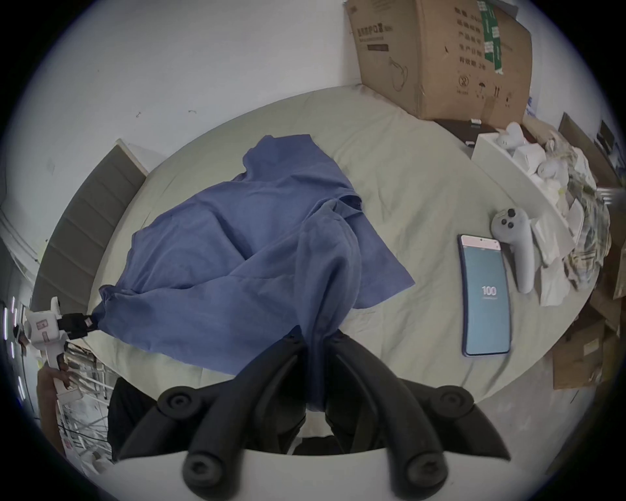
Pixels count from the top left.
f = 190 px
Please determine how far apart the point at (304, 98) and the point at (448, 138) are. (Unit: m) 0.649 meters or so.
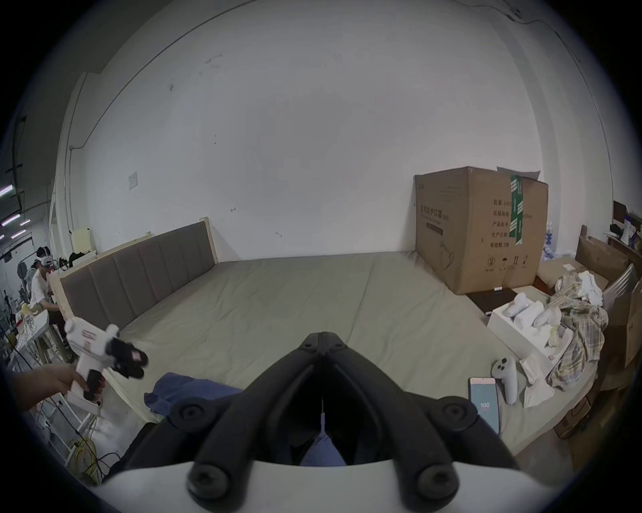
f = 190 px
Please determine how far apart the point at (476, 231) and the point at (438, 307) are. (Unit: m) 0.314 meters or so.
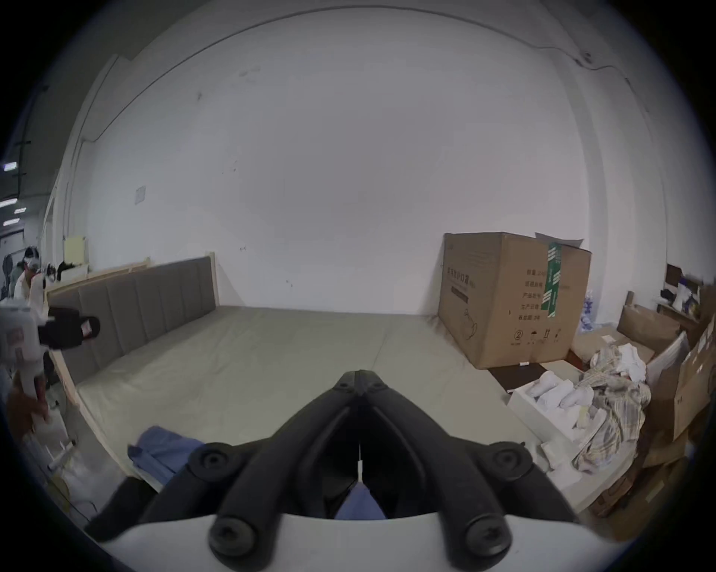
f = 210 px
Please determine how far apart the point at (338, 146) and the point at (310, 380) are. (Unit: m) 1.220 meters or so.
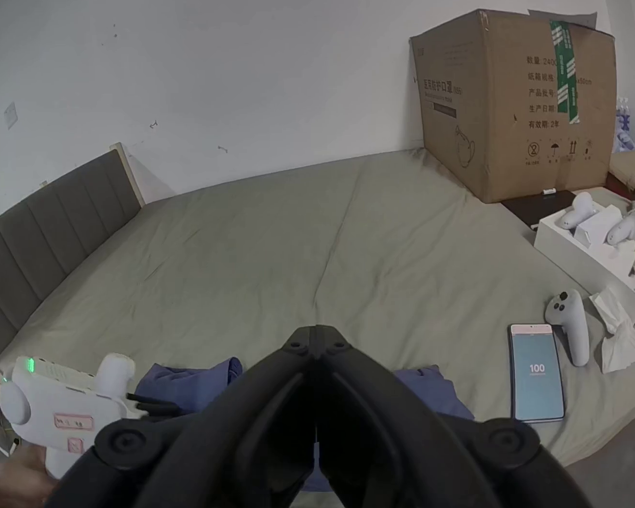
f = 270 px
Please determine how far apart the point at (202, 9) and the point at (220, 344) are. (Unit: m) 1.294 meters or so.
